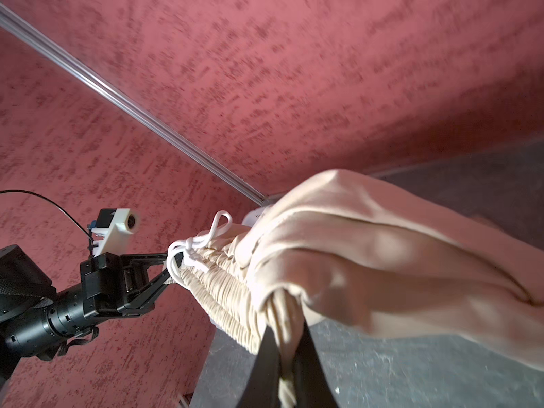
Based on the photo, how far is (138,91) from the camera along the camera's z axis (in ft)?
2.342

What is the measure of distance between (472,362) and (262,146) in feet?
2.125

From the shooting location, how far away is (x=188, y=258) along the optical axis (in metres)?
0.268

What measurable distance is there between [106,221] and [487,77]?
622 millimetres

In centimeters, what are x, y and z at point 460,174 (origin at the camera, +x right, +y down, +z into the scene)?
(39.8, -5.8, 46.1)

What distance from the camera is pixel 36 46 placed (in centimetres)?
65.0

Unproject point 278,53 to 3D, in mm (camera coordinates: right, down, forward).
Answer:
(14, -274, 439)

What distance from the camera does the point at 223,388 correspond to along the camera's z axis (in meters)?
0.672

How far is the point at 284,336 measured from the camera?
69 millimetres

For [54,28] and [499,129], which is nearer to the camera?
[499,129]

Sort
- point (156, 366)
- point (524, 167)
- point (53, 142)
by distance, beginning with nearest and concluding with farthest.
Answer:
point (524, 167), point (53, 142), point (156, 366)

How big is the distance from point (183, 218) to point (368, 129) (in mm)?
682

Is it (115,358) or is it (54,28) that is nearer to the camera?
(54,28)

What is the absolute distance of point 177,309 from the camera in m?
0.820

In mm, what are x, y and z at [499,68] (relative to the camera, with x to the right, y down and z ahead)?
(353, -197, 333)

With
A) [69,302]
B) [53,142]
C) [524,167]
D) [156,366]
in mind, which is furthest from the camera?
[156,366]

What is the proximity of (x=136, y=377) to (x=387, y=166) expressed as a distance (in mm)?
943

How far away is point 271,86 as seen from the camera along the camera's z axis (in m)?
0.513

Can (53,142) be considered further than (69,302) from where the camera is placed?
Yes

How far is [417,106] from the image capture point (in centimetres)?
43.1

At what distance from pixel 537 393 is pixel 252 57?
0.658 metres

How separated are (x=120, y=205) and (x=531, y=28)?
97.2cm

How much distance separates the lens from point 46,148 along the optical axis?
0.658 metres
